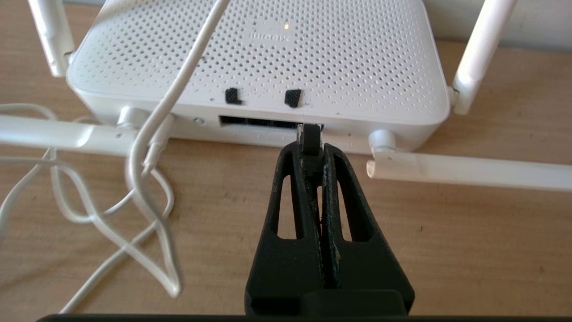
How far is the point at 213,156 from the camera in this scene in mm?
196

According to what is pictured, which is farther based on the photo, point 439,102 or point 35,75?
point 35,75

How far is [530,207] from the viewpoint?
0.606 feet

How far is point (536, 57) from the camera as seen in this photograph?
24.8 cm

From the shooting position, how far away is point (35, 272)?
157mm

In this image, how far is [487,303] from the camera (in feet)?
0.518

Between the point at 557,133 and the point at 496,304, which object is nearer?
the point at 496,304

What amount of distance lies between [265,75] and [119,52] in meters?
0.093

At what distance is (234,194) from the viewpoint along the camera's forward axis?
18.4 cm

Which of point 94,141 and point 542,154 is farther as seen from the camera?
point 542,154

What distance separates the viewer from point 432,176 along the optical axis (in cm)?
17.7

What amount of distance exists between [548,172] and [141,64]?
10.16 inches

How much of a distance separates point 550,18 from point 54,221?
15.82 inches

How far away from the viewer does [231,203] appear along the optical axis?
18.1 centimetres

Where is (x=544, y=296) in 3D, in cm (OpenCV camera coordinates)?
(14.3, 7.3, 16.0)

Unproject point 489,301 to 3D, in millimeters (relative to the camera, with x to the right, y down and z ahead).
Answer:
(112, 75, 158)

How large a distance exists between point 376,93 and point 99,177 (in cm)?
18.0
